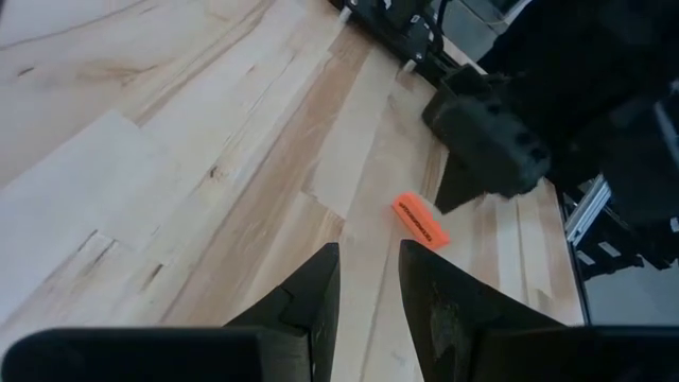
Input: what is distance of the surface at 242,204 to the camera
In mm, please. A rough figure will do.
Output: 233mm
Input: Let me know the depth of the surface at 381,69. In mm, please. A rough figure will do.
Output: 428mm
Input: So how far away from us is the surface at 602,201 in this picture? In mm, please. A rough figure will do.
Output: 481mm
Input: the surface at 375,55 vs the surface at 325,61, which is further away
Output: the surface at 375,55
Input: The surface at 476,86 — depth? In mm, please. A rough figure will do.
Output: 438mm
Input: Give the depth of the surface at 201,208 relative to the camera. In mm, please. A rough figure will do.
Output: 216mm
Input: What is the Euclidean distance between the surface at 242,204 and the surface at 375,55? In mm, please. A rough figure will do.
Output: 293mm
